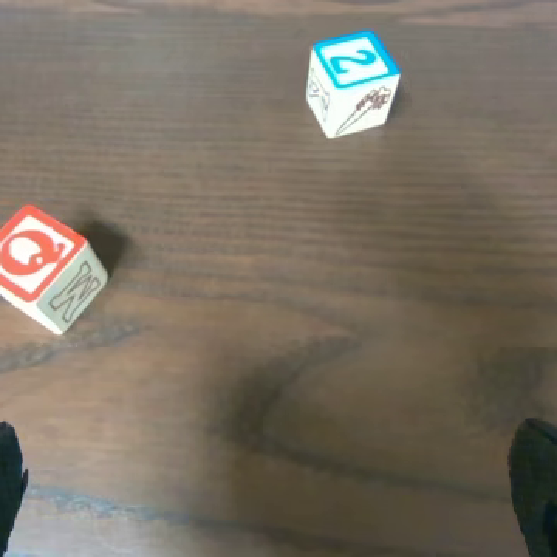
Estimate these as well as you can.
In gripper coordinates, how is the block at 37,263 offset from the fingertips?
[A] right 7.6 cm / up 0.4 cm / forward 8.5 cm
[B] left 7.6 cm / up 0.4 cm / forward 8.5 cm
[B] left 7.6 cm / up 0.4 cm / forward 8.5 cm
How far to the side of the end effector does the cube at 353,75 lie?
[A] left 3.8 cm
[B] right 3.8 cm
[B] right 3.8 cm
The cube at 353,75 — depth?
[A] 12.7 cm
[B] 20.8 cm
[B] 20.8 cm
